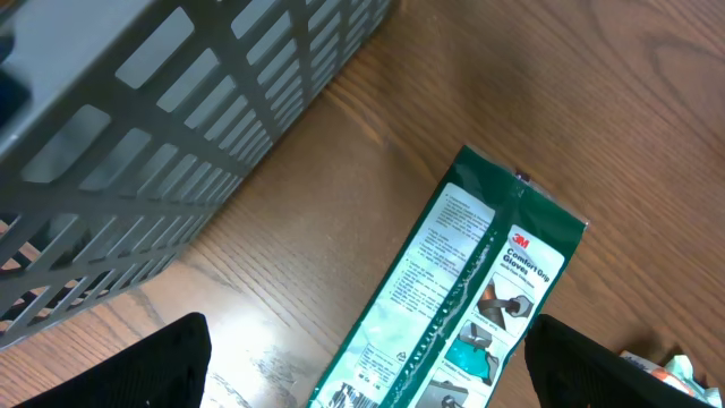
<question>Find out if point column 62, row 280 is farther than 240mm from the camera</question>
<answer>No</answer>
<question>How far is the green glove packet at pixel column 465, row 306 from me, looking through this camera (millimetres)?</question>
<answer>323mm</answer>
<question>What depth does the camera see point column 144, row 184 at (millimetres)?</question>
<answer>155mm</answer>
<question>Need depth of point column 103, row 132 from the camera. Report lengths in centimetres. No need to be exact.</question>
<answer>11cm</answer>
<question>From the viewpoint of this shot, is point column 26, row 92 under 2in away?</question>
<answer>No</answer>
